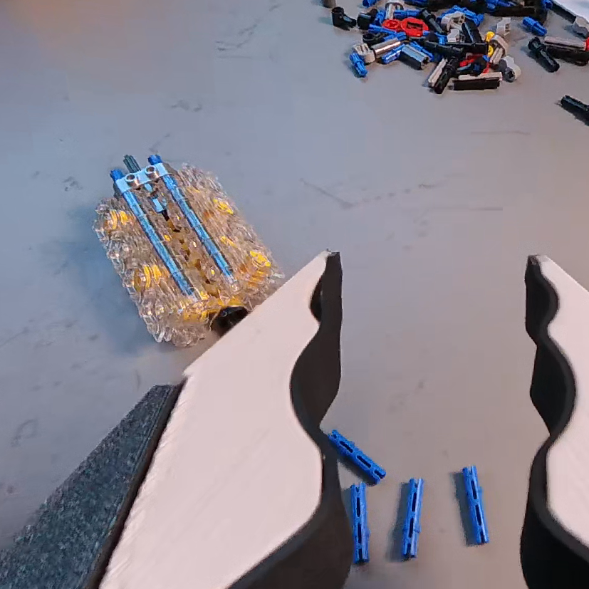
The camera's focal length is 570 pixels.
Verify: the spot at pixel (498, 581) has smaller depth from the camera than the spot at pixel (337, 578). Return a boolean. false
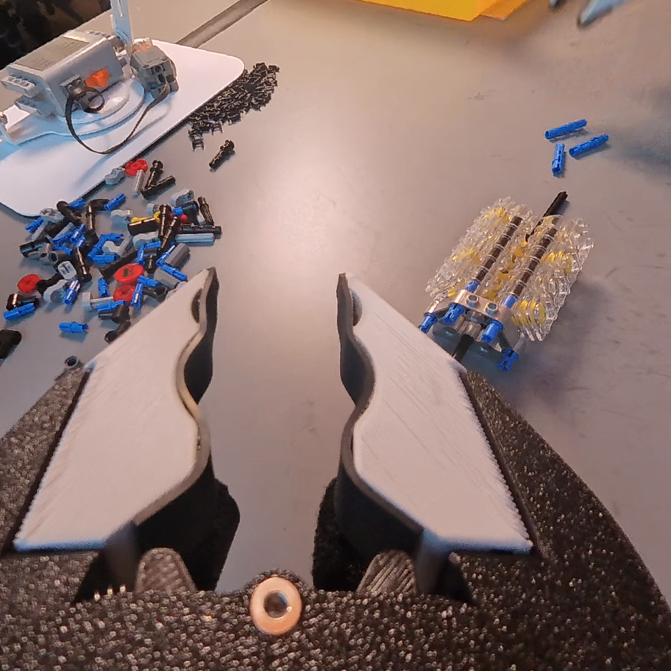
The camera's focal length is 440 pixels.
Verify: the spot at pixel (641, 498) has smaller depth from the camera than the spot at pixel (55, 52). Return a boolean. true
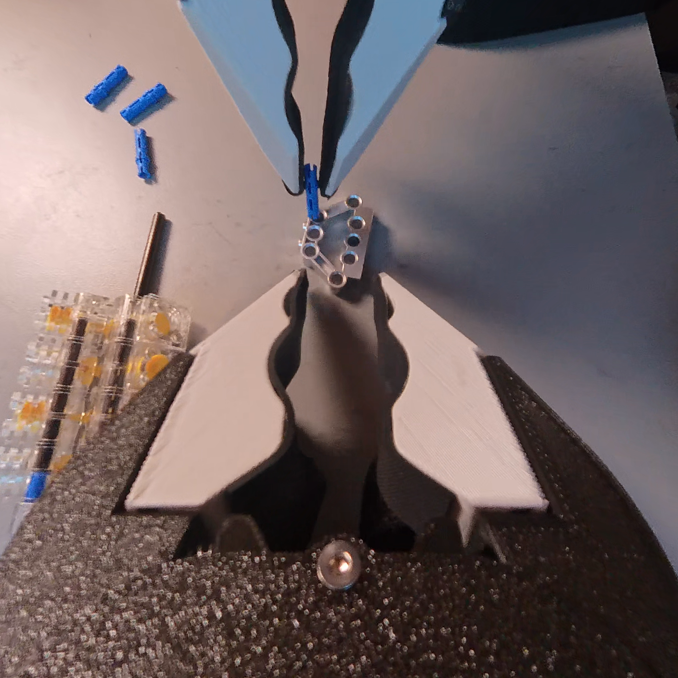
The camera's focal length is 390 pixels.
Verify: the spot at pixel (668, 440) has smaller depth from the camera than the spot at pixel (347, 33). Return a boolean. false
